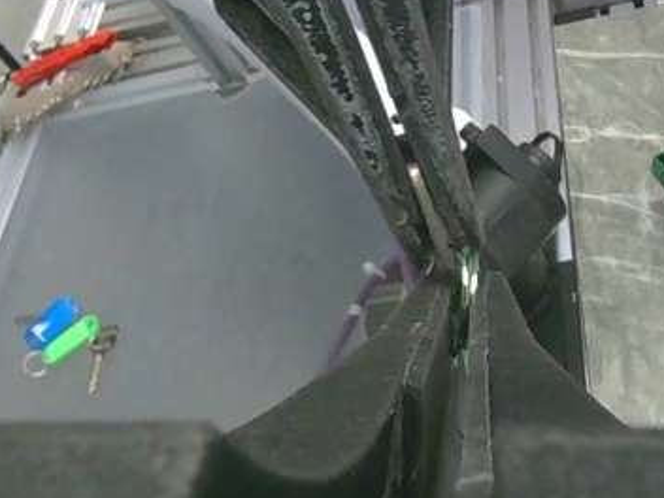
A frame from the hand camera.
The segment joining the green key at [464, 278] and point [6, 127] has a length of 82 cm.
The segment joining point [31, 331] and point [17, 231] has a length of 13 cm.
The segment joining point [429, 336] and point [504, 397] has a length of 2 cm.
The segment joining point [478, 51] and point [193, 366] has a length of 34 cm.
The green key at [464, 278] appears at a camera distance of 13 cm.
